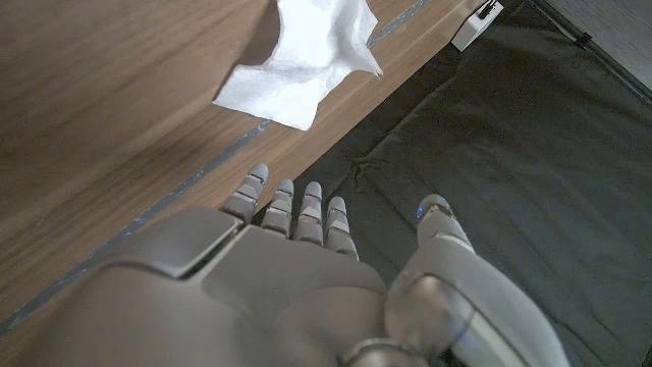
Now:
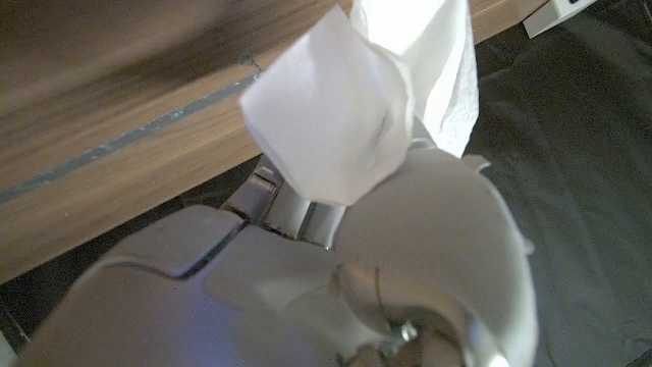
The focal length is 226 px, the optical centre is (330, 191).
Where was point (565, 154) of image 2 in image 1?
[527, 129]
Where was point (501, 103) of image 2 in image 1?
[460, 104]
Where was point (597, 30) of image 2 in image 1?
[508, 32]
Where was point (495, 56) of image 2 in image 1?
[439, 71]
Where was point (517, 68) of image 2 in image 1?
[460, 75]
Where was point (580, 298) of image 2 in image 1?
[597, 251]
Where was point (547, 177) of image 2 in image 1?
[521, 152]
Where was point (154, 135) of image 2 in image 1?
[178, 200]
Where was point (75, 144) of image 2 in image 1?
[115, 221]
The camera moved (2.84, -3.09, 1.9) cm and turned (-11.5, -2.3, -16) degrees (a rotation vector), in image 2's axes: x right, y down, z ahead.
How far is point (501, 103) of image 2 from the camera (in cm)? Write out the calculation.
Match in image 1: (460, 104)
Lens distortion: small, but non-square pixels can throw off triangulation
Depth by eye ≈ 50.7 cm
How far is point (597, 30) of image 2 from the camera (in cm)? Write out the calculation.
Match in image 1: (508, 32)
Lens distortion: small, but non-square pixels can throw off triangulation
Depth by eye ≈ 52.2 cm
